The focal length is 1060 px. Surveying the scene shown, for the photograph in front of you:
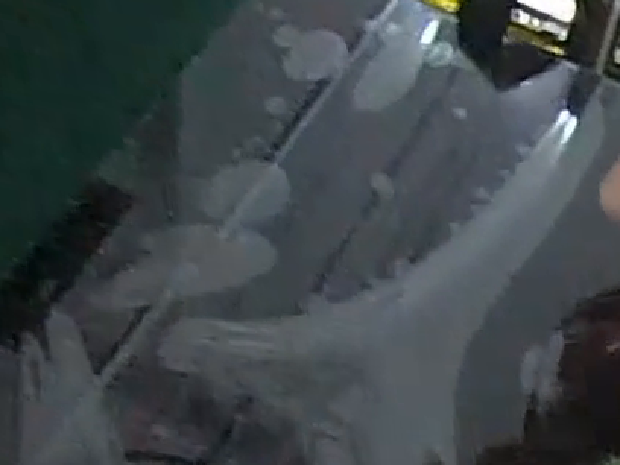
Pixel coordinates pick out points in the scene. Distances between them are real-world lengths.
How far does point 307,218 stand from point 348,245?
0.01 metres

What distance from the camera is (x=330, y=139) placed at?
239 millimetres

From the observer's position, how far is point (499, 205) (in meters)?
0.23

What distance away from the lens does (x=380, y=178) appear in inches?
9.21

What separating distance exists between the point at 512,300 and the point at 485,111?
2.08 inches

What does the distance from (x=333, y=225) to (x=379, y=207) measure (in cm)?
1.1

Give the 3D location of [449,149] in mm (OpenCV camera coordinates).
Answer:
(32, -19, 239)

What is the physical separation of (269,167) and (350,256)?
0.095 feet

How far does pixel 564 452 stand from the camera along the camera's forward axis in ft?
0.66

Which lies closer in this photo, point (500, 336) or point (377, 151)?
point (500, 336)

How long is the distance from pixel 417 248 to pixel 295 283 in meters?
0.03

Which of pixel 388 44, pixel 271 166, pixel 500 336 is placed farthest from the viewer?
pixel 388 44

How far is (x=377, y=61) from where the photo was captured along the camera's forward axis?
25.5 cm

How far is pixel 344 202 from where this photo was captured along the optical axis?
0.23m

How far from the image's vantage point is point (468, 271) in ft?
0.72

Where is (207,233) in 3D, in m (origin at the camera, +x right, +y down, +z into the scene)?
(-0.021, 0.000, 0.222)

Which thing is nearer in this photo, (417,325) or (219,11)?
(417,325)

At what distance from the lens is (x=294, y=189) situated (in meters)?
0.23

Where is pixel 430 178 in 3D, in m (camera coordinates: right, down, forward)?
(0.027, -0.012, 0.234)

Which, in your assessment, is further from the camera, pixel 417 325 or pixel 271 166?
pixel 271 166

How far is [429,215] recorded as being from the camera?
0.23 metres

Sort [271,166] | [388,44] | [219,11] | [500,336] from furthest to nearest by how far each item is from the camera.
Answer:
[219,11] > [388,44] > [271,166] > [500,336]
